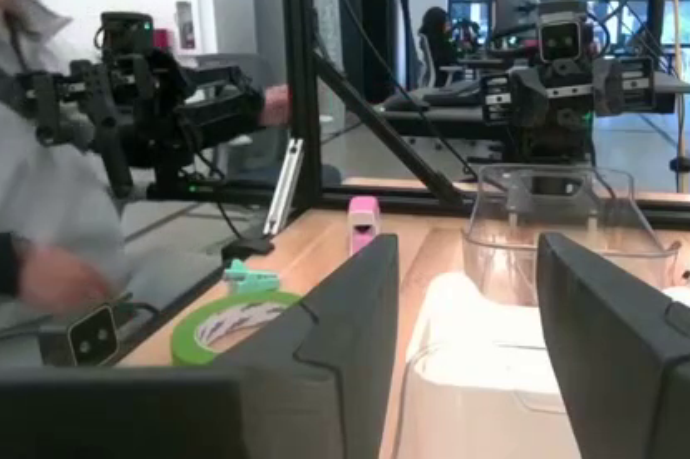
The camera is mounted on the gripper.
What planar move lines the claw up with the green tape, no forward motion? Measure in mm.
Left by 179 millimeters and down by 240 millimeters.
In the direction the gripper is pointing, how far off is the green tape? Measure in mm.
313 millimeters.
